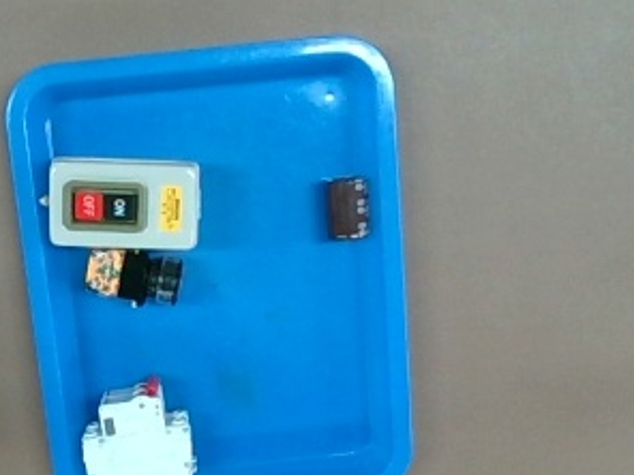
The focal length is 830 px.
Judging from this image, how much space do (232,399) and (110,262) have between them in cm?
14.3

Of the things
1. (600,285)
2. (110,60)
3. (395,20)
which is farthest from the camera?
(600,285)

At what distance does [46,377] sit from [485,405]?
1.085 feet

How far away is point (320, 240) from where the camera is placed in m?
0.61

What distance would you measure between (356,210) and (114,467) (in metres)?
0.25

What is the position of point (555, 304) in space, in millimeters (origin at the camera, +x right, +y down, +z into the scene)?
(174, 52, 648)

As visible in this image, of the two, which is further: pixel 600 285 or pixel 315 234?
pixel 600 285

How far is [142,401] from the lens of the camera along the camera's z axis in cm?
57.1

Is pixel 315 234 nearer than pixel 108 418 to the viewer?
No

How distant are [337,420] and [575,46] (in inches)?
12.48

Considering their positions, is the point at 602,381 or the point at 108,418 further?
the point at 602,381

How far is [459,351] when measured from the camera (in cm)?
64.1

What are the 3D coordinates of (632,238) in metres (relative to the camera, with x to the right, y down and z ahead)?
(0.228, 0.003, 0.650)

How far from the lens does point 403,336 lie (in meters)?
0.60

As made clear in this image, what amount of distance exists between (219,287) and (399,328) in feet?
0.43

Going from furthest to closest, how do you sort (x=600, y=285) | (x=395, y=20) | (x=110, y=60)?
(x=600, y=285) > (x=395, y=20) > (x=110, y=60)

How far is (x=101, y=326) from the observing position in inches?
23.38

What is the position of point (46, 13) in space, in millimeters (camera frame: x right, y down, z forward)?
(-186, -154, 561)

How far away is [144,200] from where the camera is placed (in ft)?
1.76

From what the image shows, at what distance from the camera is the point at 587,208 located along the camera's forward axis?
642 millimetres

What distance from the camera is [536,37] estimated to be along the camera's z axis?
24.34 inches

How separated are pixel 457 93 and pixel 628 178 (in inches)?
5.59

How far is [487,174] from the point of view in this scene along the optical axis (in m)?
0.63
